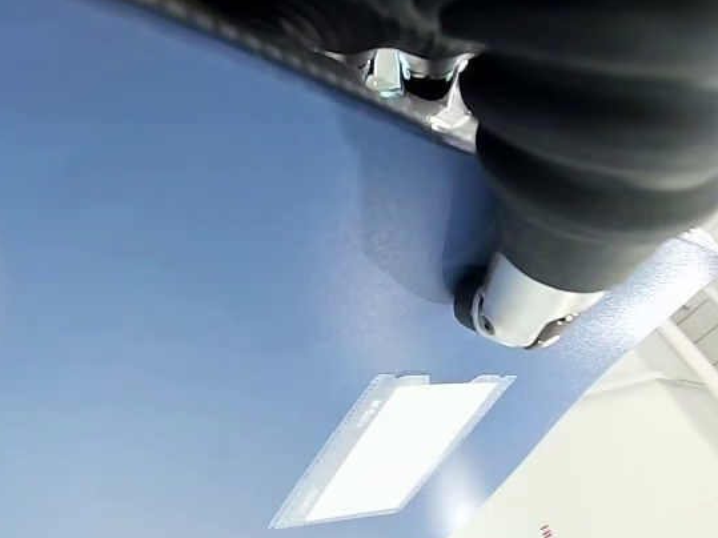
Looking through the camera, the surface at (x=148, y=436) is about 127 millimeters away.
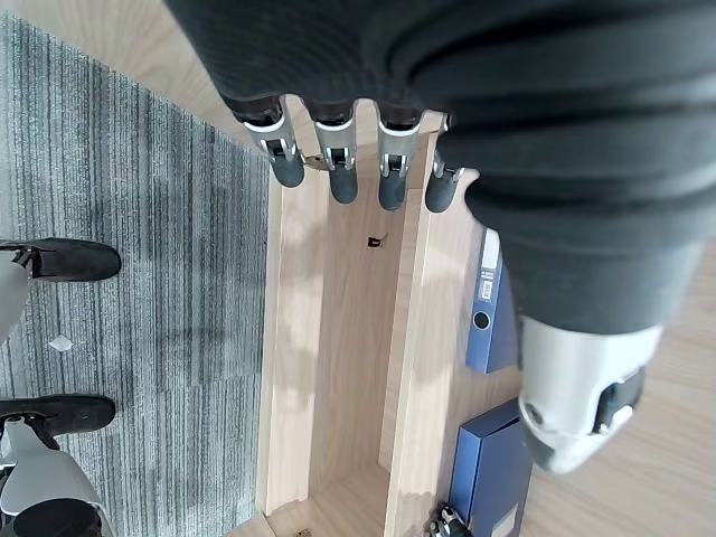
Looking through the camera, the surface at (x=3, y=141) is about 490 millimeters away.
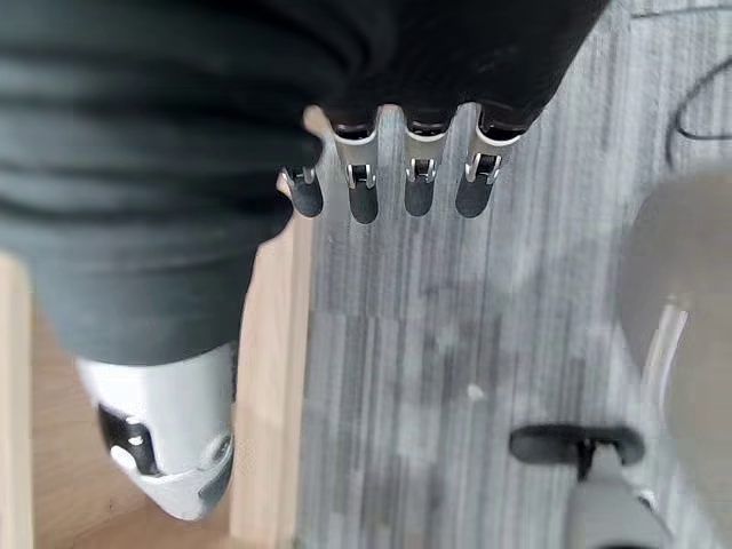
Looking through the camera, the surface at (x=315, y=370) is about 740 millimeters away.
